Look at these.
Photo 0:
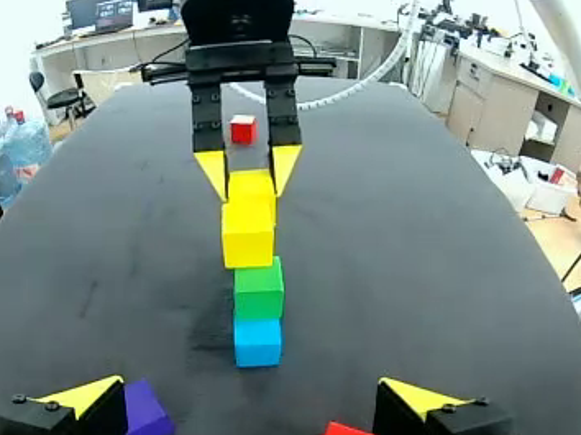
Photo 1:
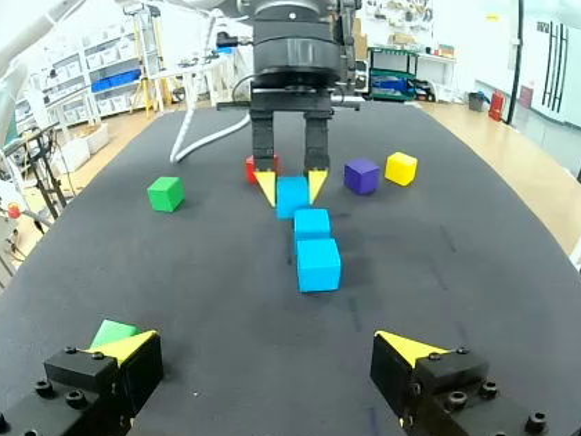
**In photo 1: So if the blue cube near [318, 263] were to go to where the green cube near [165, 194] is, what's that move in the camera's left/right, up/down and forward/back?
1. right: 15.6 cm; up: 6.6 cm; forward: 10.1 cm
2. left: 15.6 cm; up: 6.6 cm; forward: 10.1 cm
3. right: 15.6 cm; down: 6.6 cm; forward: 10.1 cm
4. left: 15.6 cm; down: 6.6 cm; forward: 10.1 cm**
2

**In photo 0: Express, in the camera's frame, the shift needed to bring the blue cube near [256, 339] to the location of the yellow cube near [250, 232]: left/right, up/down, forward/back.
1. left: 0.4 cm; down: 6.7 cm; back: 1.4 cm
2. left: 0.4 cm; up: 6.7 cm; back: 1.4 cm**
2

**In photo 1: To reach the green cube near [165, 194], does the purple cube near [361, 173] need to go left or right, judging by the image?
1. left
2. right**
1

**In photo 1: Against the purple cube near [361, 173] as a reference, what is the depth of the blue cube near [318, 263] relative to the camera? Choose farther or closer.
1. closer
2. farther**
1

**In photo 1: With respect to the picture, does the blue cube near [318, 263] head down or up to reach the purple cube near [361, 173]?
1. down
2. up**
2

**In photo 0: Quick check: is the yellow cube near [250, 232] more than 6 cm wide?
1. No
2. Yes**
1

